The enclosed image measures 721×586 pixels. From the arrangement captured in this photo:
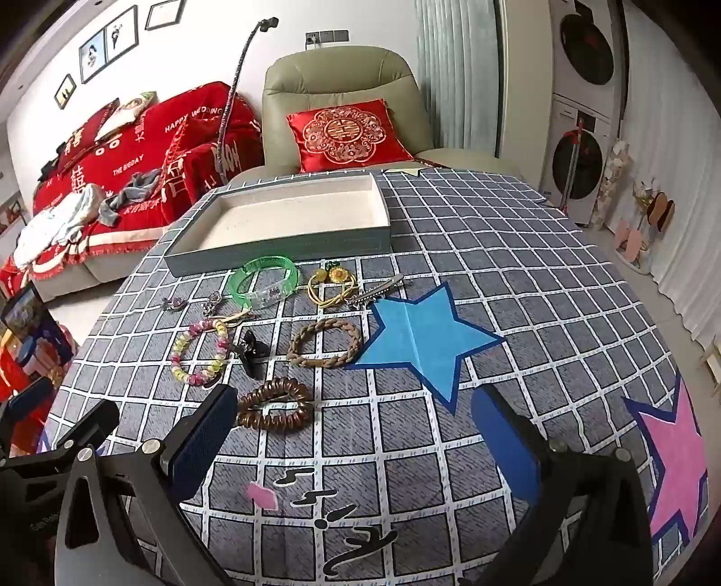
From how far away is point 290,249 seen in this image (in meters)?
0.301

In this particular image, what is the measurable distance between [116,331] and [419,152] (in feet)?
4.128

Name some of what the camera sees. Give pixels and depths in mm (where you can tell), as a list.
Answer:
- green bangle (263, 279)
- flower (336, 274): 281 mm
- brown coil hair tie (275, 422)
- pink star (676, 450)
- blue paper star (418, 338): 225 mm
- green armchair (338, 89): 977 mm

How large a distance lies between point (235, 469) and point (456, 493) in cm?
14.4

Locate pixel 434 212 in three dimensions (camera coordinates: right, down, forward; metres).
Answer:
(0.122, -0.143, 0.387)

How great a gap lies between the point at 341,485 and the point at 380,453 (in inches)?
1.28

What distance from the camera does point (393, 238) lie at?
0.337 meters

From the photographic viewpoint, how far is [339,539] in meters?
0.118

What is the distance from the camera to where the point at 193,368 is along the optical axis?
0.214m

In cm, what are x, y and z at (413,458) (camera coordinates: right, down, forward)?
(3.8, 9.5, 15.4)

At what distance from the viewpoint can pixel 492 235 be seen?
1.104 feet

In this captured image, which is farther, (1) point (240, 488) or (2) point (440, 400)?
(2) point (440, 400)

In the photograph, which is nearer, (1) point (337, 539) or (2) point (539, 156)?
(1) point (337, 539)

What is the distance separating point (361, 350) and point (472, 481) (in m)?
0.131

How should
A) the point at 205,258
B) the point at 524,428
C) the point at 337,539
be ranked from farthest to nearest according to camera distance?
the point at 205,258
the point at 337,539
the point at 524,428

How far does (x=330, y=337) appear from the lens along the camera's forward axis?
0.232 meters

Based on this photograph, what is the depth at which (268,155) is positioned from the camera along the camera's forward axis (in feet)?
3.521

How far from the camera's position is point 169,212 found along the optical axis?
2.761 ft
